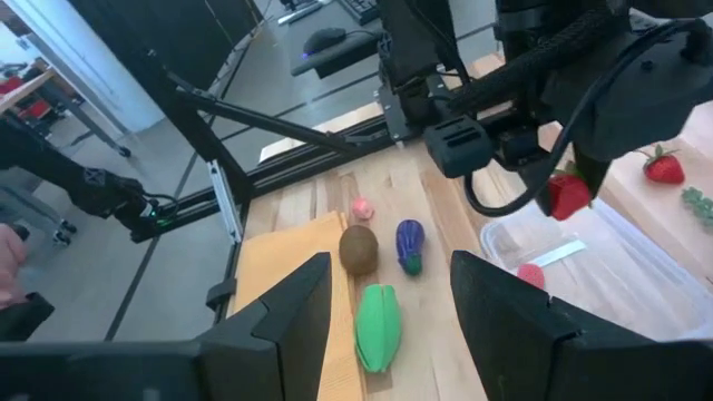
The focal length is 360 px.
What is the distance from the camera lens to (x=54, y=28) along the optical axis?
3.27 meters

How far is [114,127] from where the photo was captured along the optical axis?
3.85 metres

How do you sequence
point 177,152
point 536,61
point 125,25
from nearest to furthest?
point 536,61
point 125,25
point 177,152

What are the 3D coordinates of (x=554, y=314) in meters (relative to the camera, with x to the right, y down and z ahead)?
(0.036, 0.021, 0.066)

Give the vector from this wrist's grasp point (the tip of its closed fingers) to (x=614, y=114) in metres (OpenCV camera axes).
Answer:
(0.116, -0.062, 0.069)

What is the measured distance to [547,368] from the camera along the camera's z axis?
0.06 meters

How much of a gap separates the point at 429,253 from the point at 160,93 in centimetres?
46.1

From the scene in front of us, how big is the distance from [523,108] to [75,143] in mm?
4975

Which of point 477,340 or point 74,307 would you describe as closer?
point 477,340

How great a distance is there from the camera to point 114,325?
1.93 meters

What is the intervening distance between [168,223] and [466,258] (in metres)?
0.76

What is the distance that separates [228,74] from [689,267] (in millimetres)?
4809

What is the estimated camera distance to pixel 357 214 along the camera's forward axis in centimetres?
53.8

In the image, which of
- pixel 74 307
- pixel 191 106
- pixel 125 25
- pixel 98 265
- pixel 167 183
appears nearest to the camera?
pixel 125 25

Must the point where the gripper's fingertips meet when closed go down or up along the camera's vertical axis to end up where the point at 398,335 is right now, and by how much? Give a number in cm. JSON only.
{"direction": "down", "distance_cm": 12.0}

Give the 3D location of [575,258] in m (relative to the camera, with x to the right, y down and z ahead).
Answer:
(0.228, 0.059, 0.378)

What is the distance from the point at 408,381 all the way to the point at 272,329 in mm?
341

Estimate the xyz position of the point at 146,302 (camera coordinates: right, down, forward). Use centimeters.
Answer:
(-114.6, 53.9, 194.3)

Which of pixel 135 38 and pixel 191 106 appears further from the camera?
pixel 191 106

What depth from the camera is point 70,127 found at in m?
3.81

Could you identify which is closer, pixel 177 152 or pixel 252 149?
pixel 252 149

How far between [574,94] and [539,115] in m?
0.03

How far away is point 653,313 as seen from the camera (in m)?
0.32

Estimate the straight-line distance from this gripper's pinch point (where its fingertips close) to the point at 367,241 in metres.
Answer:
0.35

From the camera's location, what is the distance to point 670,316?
310 millimetres

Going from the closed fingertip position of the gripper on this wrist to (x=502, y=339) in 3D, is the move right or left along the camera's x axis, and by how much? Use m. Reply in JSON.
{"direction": "right", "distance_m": 0.020}

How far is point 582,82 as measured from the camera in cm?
19.8
